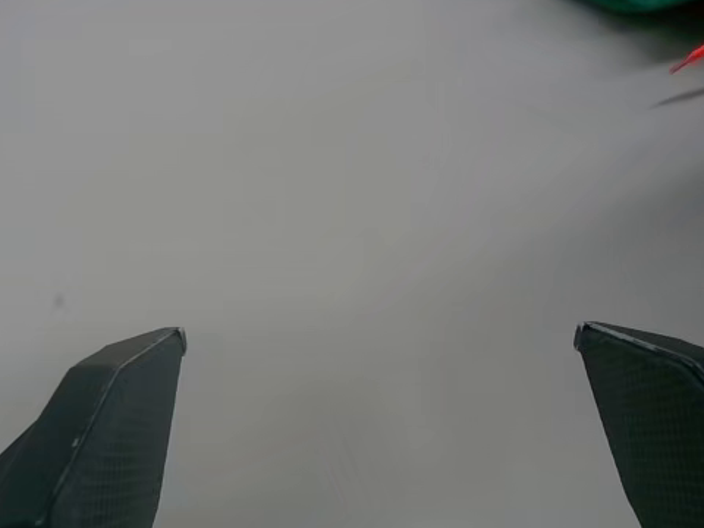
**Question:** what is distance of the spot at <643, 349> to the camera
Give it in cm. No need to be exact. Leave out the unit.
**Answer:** 8

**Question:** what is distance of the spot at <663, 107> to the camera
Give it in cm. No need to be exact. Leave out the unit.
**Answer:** 27

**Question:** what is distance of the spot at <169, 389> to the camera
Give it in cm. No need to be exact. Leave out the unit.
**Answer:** 9

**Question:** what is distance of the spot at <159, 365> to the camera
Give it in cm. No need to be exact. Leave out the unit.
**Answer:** 8

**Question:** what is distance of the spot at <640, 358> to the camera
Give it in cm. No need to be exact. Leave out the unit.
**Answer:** 8

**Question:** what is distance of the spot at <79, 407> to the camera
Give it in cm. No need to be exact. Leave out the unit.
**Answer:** 6

